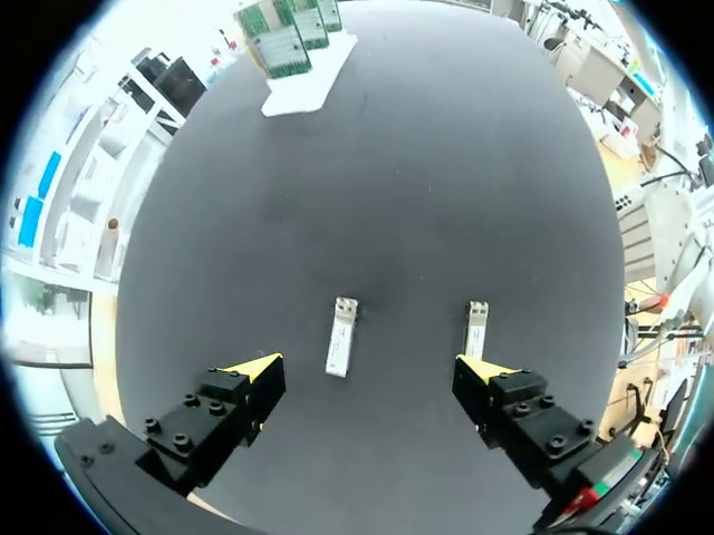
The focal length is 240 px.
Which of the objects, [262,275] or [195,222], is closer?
[262,275]

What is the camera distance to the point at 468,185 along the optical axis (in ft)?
0.583

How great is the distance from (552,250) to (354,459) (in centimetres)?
23.9

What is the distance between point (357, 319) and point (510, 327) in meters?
0.116

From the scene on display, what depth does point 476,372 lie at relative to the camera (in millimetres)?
83

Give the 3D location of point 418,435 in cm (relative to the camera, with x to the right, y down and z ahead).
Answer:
(3.8, 12.0, 14.0)

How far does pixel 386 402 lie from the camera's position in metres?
0.149

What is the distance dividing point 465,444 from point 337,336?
13.3cm

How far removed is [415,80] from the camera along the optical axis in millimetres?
213

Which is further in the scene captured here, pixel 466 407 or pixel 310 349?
pixel 310 349

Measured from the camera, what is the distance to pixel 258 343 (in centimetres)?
16.8

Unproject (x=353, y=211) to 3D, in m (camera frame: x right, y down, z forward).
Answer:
(-0.012, -0.049, 0.183)

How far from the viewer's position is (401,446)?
0.140 meters

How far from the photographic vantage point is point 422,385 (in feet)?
0.490

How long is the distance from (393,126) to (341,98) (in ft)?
0.266

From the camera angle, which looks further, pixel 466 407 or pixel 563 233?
pixel 563 233

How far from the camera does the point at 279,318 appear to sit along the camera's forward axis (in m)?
0.171

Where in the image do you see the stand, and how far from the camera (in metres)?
(307,89), 0.222 metres
